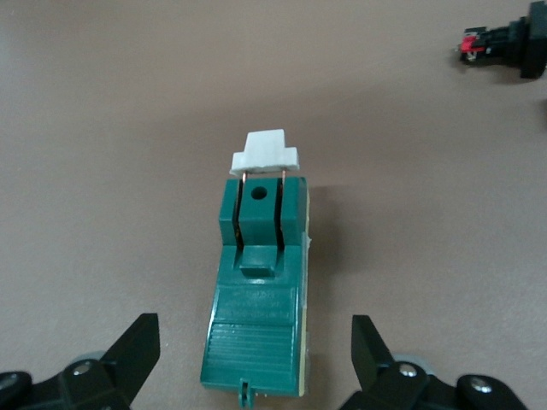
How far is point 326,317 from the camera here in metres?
0.179

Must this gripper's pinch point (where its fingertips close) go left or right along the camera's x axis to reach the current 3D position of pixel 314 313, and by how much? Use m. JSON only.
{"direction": "right", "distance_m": 0.032}

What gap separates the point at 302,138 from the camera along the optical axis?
25.8 centimetres

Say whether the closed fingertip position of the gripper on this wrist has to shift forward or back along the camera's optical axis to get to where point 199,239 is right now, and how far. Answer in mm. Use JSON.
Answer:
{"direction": "forward", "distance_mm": 57}

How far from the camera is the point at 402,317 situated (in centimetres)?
17.3

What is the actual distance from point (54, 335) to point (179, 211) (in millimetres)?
107

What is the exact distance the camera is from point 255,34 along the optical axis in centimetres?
35.5

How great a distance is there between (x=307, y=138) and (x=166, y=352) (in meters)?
0.175

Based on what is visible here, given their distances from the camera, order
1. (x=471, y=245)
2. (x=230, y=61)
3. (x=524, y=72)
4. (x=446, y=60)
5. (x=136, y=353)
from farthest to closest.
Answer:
1. (x=230, y=61)
2. (x=446, y=60)
3. (x=524, y=72)
4. (x=471, y=245)
5. (x=136, y=353)

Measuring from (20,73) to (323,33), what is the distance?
14.08 inches

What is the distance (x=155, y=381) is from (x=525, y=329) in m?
0.191

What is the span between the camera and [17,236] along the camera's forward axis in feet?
0.818

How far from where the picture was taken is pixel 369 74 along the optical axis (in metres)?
0.288

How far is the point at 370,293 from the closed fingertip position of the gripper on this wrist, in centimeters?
6.7

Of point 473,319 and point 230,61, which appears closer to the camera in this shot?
point 473,319

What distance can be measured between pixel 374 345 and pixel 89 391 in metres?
0.094

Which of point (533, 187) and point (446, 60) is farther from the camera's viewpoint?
point (446, 60)

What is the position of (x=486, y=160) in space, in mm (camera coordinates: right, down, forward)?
(141, -33, 220)

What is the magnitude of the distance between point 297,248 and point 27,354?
174 millimetres

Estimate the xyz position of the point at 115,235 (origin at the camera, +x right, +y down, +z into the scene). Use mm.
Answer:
(-114, 19, 235)

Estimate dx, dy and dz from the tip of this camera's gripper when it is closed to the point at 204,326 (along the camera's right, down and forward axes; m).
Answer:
(-0.030, 0.005, 0.024)

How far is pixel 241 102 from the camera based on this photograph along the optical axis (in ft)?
0.964

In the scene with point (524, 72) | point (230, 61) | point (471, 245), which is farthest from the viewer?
point (230, 61)

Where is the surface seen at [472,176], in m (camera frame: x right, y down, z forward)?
(0.128, -0.021, 0.214)

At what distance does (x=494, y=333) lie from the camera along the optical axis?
163 mm

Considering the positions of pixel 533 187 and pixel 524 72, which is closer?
pixel 533 187

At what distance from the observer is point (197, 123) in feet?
0.947
